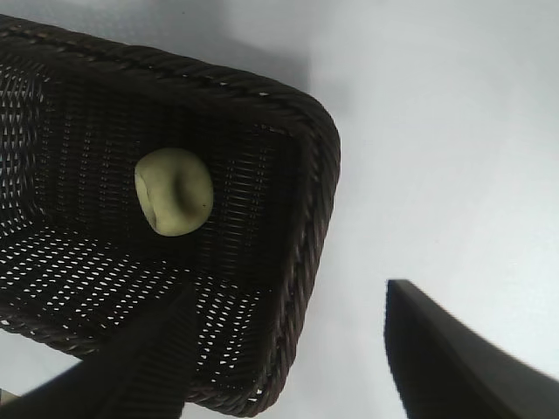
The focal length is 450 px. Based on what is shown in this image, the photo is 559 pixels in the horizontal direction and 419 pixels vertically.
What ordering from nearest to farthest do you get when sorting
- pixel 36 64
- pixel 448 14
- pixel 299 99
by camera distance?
pixel 299 99 → pixel 448 14 → pixel 36 64

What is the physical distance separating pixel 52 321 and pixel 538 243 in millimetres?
321

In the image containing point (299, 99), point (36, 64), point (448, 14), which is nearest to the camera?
point (299, 99)

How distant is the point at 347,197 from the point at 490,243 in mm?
100

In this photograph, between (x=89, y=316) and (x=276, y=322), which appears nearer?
(x=276, y=322)

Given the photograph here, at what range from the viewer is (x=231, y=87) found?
22.4cm

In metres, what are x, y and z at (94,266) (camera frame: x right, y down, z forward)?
(-0.143, 0.051, 0.343)

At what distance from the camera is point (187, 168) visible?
310mm

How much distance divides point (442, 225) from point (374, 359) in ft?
0.373

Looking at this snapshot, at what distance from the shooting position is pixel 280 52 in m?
0.314

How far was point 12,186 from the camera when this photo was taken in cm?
36.0

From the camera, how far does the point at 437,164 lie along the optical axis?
0.302m

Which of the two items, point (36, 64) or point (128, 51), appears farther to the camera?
point (36, 64)

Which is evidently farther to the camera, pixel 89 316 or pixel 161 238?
pixel 161 238

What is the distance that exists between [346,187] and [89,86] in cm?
21.1

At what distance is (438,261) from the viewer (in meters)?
0.313

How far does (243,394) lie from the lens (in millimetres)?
252

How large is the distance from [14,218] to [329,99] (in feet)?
0.878

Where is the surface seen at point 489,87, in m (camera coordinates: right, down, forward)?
(0.132, -0.072, 0.289)

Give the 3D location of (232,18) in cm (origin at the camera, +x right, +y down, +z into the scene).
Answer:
(-3.5, -12.8, 31.8)

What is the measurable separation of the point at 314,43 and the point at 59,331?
253 millimetres

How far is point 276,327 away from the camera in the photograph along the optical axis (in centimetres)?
24.2

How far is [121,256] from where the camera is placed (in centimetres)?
35.7
